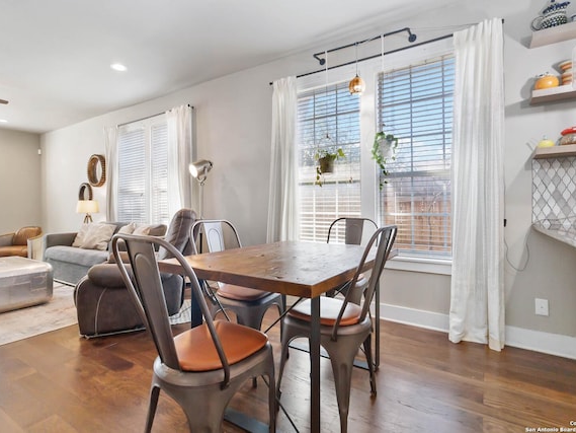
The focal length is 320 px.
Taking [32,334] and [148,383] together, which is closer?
[148,383]

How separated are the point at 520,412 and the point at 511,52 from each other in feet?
7.94

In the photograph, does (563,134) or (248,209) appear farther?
(248,209)

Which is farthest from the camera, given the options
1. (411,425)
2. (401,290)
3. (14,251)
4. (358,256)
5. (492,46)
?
(14,251)

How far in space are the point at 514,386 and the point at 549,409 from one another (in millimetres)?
215

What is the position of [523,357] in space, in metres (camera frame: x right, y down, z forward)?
(1.66, 0.99, 2.24)

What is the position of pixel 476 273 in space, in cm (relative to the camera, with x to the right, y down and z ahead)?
(146, 44, 247)

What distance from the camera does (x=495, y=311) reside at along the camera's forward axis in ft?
7.77

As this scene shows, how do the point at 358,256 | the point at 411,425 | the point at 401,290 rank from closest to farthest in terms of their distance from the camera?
the point at 411,425 → the point at 358,256 → the point at 401,290

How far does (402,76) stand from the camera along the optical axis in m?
2.89

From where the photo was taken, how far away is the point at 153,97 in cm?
486

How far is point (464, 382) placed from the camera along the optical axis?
6.27ft

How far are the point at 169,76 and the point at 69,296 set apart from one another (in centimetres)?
298

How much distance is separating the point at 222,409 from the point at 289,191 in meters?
2.46

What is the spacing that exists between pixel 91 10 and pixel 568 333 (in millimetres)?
4486

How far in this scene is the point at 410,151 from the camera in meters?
2.86

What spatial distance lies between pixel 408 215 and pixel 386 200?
0.25 metres

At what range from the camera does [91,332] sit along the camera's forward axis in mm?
2604

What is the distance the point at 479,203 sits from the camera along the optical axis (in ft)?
8.04

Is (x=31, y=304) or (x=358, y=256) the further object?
(x=31, y=304)

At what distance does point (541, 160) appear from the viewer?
2325mm

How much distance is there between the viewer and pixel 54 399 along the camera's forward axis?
178 cm

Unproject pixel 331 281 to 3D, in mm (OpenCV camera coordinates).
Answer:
(170, 252, 1239)
